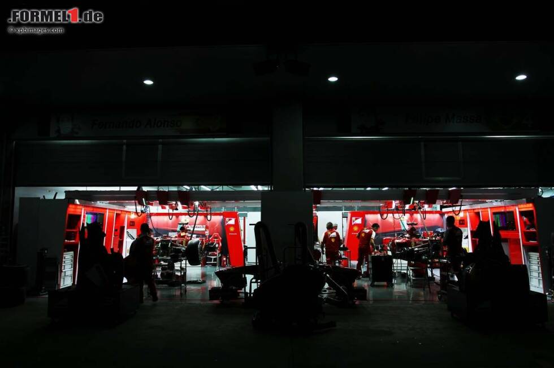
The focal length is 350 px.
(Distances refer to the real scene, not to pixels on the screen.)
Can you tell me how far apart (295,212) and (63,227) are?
5.74m

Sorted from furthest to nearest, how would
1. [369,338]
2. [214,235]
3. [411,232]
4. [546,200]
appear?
[214,235]
[411,232]
[546,200]
[369,338]

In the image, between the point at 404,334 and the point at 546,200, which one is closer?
the point at 404,334

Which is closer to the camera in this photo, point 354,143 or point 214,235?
point 354,143

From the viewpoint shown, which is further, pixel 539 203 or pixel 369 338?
pixel 539 203

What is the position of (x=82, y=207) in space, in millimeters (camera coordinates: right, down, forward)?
(-5351, 647, 9547)

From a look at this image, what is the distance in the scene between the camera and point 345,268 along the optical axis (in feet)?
23.7

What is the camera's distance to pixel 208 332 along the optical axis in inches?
204

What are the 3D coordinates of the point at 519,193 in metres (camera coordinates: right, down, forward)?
(6.07, 0.23, 8.66)

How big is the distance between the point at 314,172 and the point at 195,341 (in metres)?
4.60

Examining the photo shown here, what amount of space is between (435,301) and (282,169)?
14.1 ft

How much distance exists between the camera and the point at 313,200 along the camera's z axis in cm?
814

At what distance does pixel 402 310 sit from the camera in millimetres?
6566

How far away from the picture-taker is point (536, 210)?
786 cm

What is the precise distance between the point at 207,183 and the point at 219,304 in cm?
278

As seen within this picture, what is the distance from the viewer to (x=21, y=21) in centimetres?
500

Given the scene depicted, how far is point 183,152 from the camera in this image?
8.41 metres

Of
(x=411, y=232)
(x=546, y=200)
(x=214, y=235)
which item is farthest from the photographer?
(x=214, y=235)

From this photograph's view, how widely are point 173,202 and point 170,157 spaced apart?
61.5 inches

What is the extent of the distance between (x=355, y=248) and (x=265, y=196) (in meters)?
7.65

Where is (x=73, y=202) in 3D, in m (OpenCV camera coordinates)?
(-5.23, 0.47, 8.89)

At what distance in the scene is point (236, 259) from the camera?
13.9 metres

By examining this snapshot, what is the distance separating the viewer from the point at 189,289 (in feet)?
29.4
